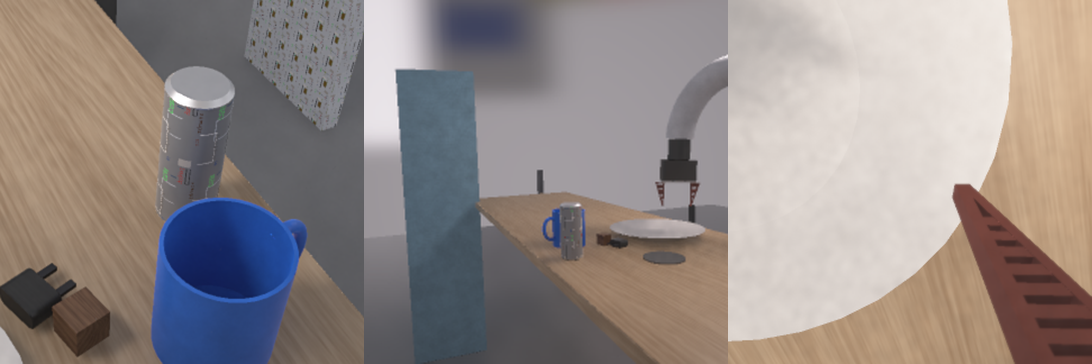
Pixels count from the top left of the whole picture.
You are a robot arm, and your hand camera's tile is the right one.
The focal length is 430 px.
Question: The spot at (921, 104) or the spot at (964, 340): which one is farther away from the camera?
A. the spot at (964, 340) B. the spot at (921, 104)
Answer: A

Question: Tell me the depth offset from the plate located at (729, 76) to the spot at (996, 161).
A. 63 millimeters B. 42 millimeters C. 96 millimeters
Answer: B

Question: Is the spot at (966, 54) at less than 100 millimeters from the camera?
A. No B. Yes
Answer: A

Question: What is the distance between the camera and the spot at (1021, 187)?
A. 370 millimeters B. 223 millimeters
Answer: B

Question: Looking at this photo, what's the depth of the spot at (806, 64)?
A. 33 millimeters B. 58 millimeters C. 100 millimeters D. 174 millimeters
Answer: D

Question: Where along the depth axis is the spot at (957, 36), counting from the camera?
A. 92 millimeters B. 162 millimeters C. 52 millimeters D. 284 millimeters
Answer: B

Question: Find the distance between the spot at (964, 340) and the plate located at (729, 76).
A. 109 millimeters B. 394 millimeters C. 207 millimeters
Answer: C

